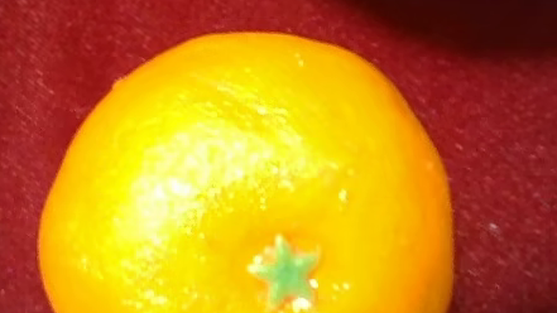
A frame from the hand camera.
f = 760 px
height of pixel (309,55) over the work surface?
It's 0.04 m up.
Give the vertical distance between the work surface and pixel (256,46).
Its height is 0.04 m.
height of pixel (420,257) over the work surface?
Its height is 0.05 m.
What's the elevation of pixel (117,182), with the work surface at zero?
Its height is 0.05 m.
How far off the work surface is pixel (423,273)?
It's 0.05 m up.
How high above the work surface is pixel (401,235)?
Its height is 0.05 m.
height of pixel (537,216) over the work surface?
It's 0.00 m up.
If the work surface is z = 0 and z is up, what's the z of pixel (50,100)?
Its height is 0.00 m.
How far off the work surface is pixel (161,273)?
Its height is 0.06 m.
